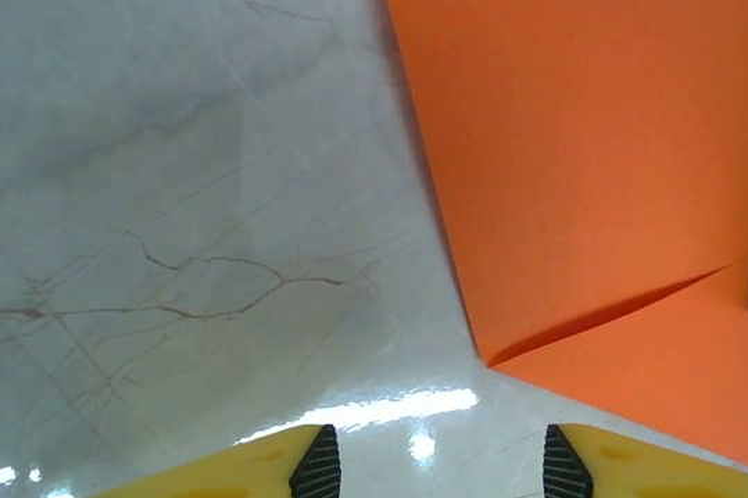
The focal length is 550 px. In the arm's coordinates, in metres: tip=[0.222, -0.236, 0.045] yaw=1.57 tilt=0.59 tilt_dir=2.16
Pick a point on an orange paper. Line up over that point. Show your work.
Orange paper: at (593, 53)
Spot straight below the gripper: (374, 391)
Error right in the picture ≈ 0.046 m
Error up in the picture ≈ 0.072 m
Picture right, in the arm's axes = (cos(yaw), sin(yaw)) = (cos(1.57), sin(1.57)) = (0.001, 1.000)
Picture up, in the arm's axes = (-sin(yaw), cos(yaw)) = (-1.000, 0.001)
Move = error right × picture right + error up × picture up = 0.046 × (0.001, 1.000) + 0.072 × (-1.000, 0.001) = (-0.072, 0.046) m
Goal = tip + move = (0.222, -0.236) + (-0.072, 0.046) = (0.150, -0.190) m
Distance to move = √((-0.072)² + 0.046²) = 0.085 m
Lined up before the move (within 0.02 m)? 0.085 ≥ 0.02, so no
